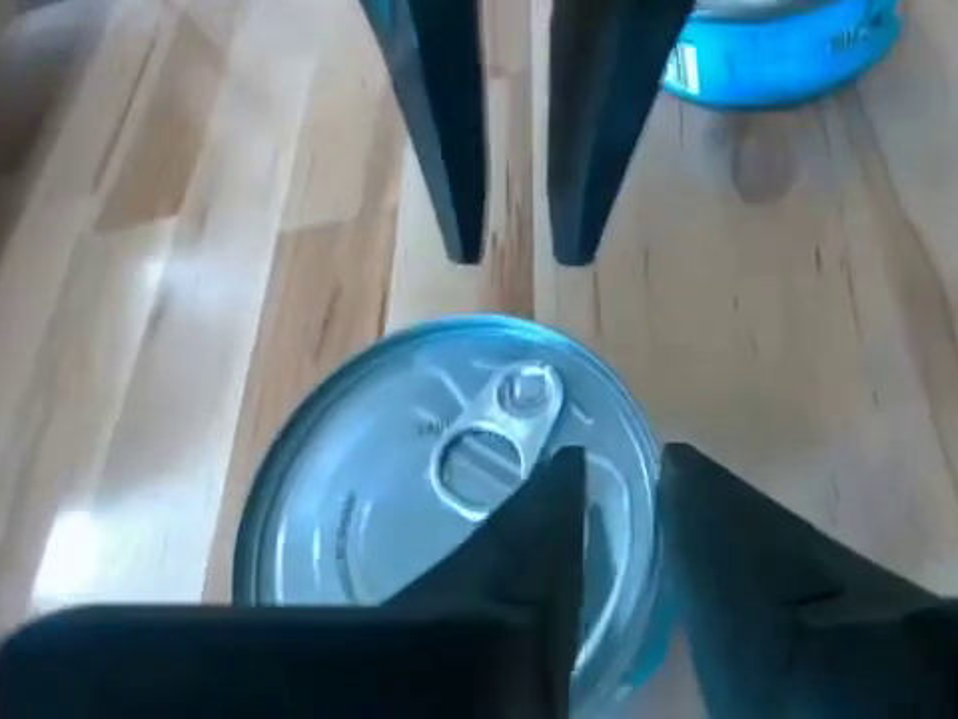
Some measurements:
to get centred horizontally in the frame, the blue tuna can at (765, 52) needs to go left.
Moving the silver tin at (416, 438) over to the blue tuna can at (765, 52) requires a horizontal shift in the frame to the right.
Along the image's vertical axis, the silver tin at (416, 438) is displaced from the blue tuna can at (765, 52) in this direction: down.
